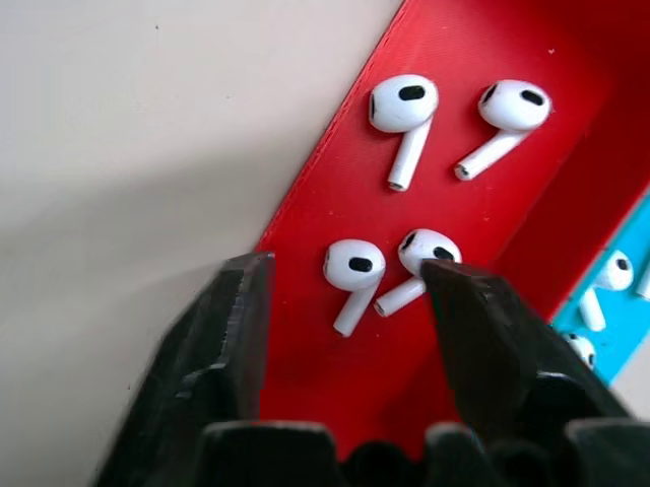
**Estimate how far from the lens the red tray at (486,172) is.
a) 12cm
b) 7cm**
a

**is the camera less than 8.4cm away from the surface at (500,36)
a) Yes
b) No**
b

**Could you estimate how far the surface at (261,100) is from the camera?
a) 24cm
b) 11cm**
b

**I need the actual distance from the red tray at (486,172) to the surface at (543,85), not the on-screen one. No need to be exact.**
3cm

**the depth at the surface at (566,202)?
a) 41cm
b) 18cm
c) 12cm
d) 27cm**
c

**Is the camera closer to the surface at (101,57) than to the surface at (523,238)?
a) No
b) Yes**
b

